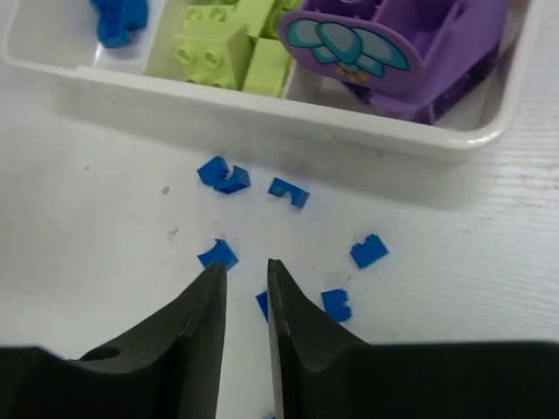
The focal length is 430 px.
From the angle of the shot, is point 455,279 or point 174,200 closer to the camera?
point 455,279

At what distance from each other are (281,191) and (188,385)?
0.142 m

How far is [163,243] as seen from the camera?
0.260 metres

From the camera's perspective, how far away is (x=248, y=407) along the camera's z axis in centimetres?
22.7

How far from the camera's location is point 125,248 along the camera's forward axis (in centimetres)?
27.0

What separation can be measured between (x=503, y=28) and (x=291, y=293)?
13.5cm

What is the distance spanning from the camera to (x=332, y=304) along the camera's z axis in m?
0.211

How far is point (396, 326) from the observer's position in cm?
20.4

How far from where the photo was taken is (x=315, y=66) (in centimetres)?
18.9

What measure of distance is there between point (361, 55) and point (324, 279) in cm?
10.9

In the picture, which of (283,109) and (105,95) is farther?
(105,95)

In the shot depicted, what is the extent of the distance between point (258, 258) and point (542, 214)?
135 millimetres

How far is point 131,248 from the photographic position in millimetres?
268

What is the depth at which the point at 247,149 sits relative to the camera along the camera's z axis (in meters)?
0.246

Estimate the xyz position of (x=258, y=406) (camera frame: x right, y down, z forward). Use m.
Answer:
(-0.011, 0.104, 0.225)

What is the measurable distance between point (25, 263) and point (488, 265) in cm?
29.7

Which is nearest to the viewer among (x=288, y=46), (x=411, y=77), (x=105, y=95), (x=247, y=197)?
(x=411, y=77)

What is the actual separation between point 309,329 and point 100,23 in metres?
0.276

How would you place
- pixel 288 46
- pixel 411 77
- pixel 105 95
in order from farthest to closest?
pixel 105 95, pixel 288 46, pixel 411 77

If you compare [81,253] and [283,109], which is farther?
[81,253]

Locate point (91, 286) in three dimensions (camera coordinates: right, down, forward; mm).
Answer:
(-124, 50, 277)

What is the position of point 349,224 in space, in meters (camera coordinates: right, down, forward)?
(0.035, 0.008, 0.219)

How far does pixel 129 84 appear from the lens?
20.2 cm
